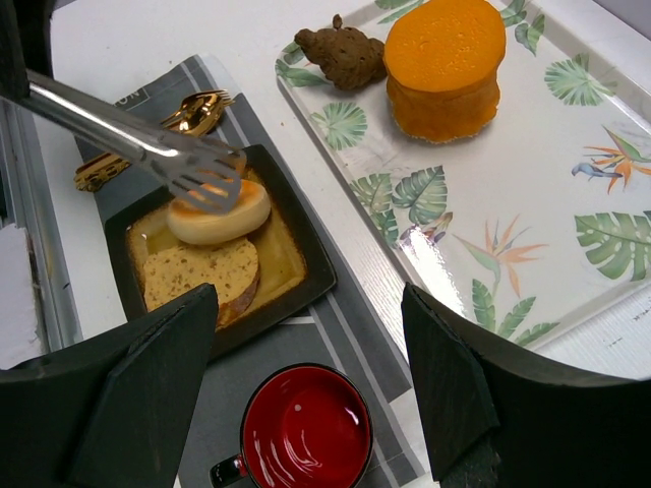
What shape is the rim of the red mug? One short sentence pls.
The mug's rim is round.
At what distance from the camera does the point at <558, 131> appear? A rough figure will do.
41 cm
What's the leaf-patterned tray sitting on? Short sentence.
It's sitting on a white tabletop.
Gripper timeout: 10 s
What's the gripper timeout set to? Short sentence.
The gripper timeout is 10 s.
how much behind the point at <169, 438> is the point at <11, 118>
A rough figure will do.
46 cm
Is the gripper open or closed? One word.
Open
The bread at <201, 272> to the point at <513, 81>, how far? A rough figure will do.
39 cm
